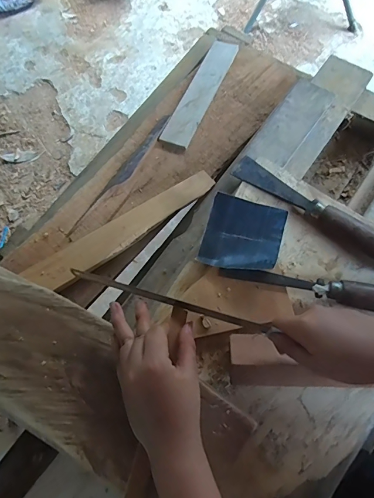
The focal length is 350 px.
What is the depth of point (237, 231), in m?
0.437
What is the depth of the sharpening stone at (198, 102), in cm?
62.6
